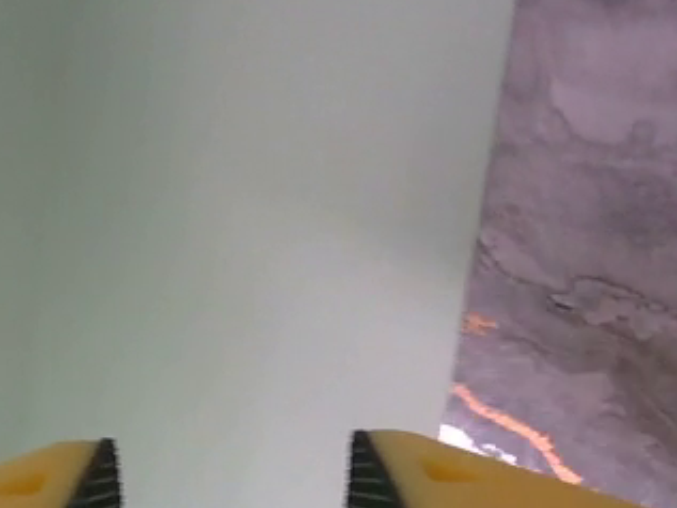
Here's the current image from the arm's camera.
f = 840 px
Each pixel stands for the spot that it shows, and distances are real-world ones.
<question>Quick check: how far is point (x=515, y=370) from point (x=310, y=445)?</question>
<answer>My estimate is 4.0cm.</answer>
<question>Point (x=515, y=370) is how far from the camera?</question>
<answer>It's roughly 11.6cm from the lens.</answer>
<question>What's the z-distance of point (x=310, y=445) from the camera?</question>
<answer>That's 14.0cm.</answer>
